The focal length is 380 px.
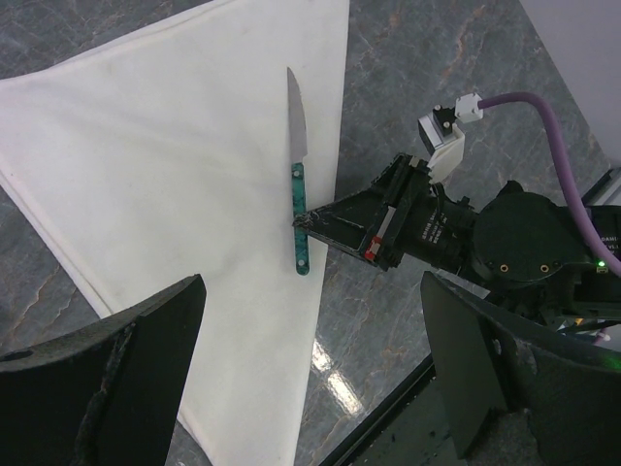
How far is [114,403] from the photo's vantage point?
0.273 ft

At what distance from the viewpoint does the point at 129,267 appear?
335 millimetres

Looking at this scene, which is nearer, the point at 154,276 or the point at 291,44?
the point at 154,276

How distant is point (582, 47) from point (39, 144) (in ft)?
2.501

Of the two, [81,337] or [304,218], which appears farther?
[304,218]

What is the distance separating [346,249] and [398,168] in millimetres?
84

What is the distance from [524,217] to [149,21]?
384 mm

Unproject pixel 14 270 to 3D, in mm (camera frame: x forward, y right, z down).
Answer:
(303, -243, 29)

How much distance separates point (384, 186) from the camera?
0.343 metres

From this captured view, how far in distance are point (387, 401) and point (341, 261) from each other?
0.160m

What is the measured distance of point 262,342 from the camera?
14.54 inches

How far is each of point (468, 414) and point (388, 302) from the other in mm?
331

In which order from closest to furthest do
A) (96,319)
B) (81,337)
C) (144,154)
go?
(81,337) < (96,319) < (144,154)

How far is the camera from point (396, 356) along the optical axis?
424 millimetres

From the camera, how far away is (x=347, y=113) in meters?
0.450

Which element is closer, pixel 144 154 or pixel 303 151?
pixel 144 154

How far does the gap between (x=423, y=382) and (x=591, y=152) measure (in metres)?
0.491

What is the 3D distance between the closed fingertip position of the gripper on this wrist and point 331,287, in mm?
262

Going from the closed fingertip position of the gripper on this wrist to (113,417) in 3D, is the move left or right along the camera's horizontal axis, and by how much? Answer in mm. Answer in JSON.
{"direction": "left", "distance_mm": 43}

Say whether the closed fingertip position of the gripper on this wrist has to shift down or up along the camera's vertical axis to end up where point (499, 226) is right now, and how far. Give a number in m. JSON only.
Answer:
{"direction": "up", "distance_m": 0.023}

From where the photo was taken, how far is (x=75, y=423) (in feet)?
0.230

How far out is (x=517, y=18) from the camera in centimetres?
60.6

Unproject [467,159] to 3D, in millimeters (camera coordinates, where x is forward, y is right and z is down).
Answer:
(513, 205, -101)

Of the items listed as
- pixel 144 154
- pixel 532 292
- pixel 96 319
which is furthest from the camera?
pixel 144 154

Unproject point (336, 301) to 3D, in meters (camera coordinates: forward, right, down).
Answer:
(0.407, 0.022, 0.072)

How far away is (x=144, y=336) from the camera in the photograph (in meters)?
0.097

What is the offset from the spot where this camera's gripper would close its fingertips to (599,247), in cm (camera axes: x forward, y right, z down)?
(6.9, 16.6, -1.1)
